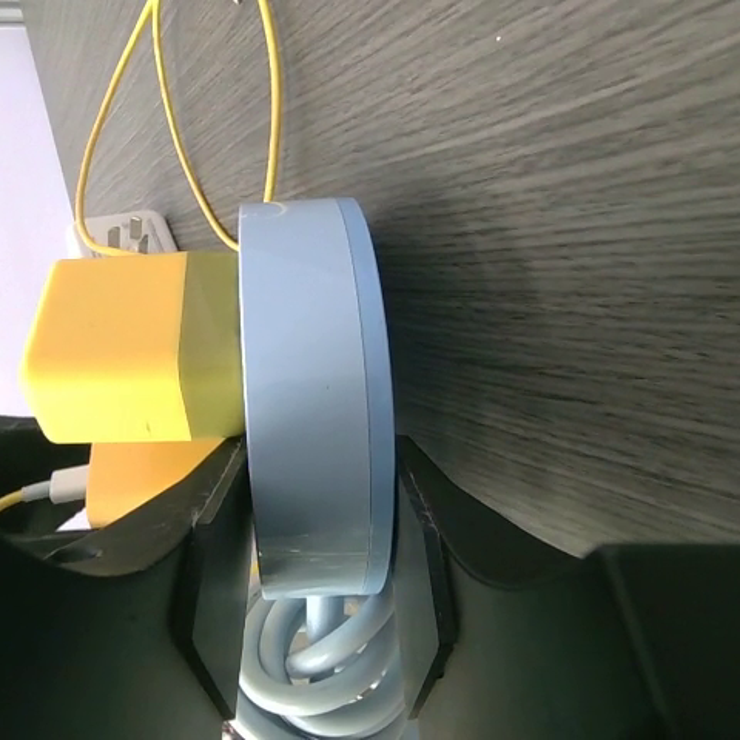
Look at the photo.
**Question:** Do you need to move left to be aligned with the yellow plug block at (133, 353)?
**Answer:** Yes.

